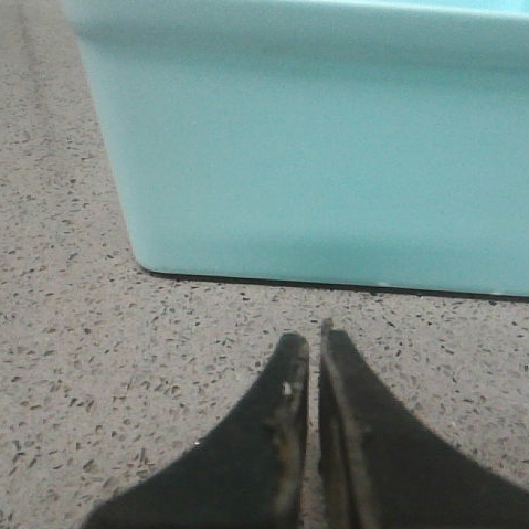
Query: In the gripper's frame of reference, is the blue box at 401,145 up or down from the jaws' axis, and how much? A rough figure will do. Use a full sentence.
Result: The up/down move of the end effector in its own frame that lines it up with the blue box at 401,145 is 4 cm up.
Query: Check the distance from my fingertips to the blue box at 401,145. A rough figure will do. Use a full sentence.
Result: The blue box at 401,145 sits 8 cm from the gripper's fingertips.
